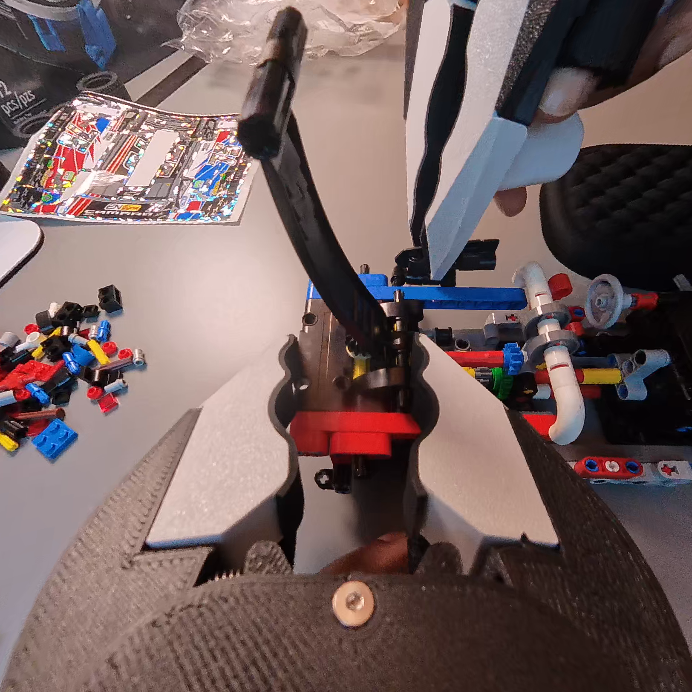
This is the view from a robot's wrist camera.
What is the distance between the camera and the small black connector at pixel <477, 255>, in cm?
15.9 cm
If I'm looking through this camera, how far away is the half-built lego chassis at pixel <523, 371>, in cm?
14.3 cm
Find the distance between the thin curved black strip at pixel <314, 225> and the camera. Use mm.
92 mm
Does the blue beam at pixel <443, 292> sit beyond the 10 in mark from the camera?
no
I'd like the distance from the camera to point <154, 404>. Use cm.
19.6 cm
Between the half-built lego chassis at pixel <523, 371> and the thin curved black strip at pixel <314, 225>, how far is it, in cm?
10.6 cm
